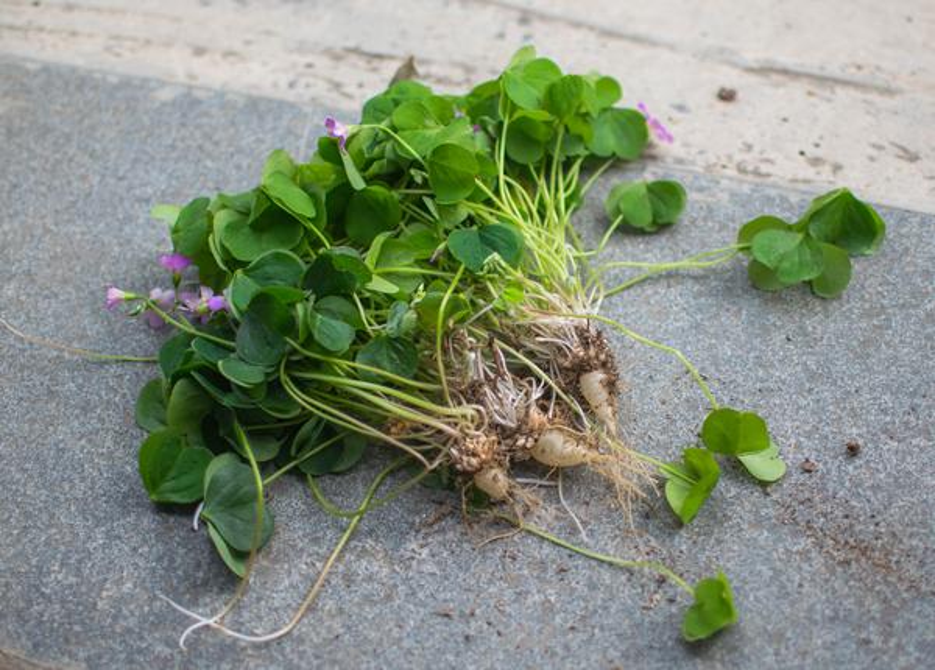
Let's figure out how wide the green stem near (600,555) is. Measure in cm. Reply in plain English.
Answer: 0.2 cm, roughly.
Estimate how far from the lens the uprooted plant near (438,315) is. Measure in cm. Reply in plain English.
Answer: It's roughly 53.3 cm from the lens.
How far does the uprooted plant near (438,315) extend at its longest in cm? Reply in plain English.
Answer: 25.6 cm or so.
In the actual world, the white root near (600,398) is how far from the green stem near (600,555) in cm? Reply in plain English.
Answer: About 5.5 cm.
